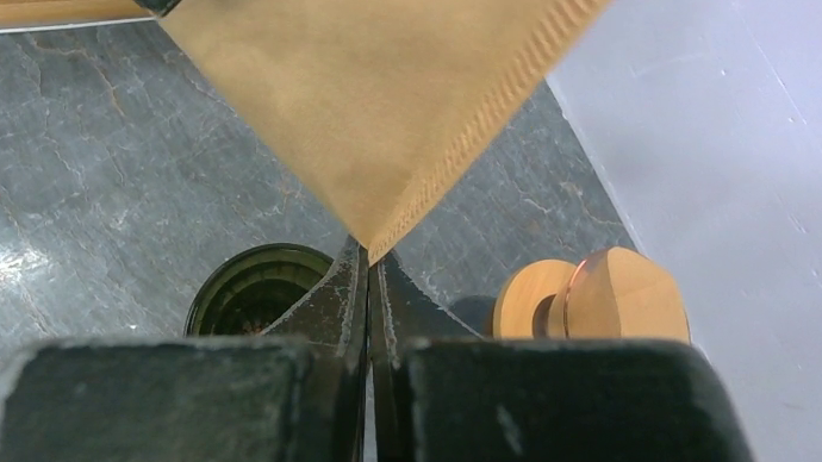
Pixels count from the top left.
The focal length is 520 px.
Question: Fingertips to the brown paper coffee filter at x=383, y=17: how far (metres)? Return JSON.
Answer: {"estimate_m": 0.072}

